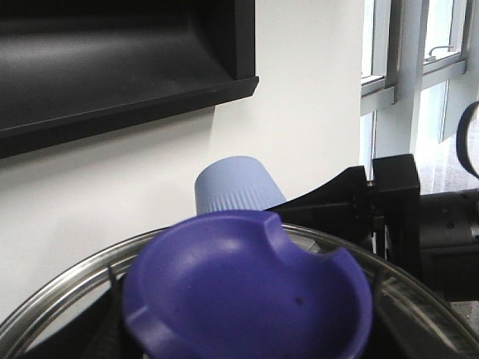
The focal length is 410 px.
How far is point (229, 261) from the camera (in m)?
0.122
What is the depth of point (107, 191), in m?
0.438
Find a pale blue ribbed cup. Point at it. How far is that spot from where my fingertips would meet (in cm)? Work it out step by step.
Where the fingertips would meet: at (245, 297), depth: about 11.6 cm
Pale blue ribbed cup: at (238, 181), depth: about 27.5 cm
Forward = object depth - fingertip depth = 27.5 - 11.6 = 15.9 cm
Right of the fingertips: about -0.5 cm
Down from the fingertips: about -3.3 cm
Distance = sqrt(forward^2 + right^2 + down^2) = sqrt(15.9^2 + (-0.5)^2 + (-3.3)^2) = 16.2 cm
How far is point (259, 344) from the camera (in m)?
0.104
